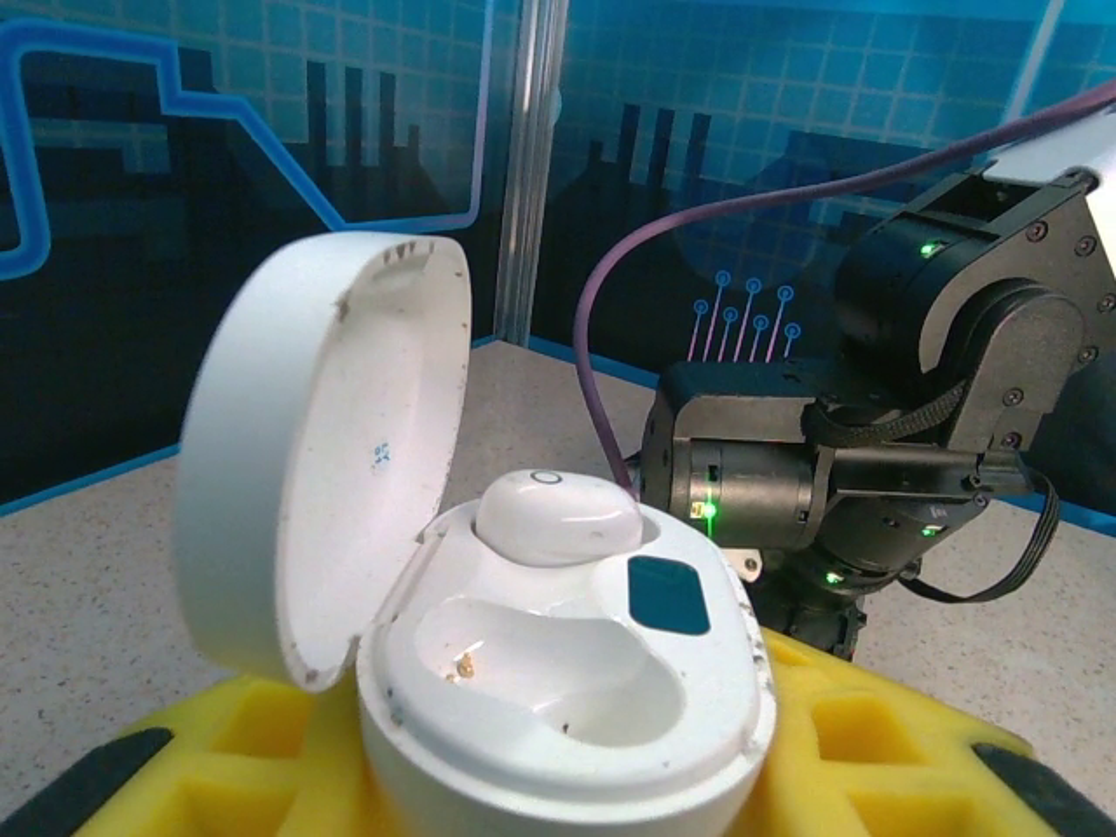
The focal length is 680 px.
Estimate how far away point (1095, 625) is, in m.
0.473
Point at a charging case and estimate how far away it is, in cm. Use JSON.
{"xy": [558, 698], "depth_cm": 5.9}
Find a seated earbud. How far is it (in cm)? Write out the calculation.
Pixel: (555, 515)
Opposite edges: (477, 510), (642, 531)
Size in the image = √((642 - 477)² + (531 - 510)²) = 166 px
Physical size ≈ 2.0 cm
Distance = focal length × physical size / size in the image = 680 × 2.0 / 166 = 8.2 cm
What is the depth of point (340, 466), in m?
0.070
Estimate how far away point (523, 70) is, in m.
0.798
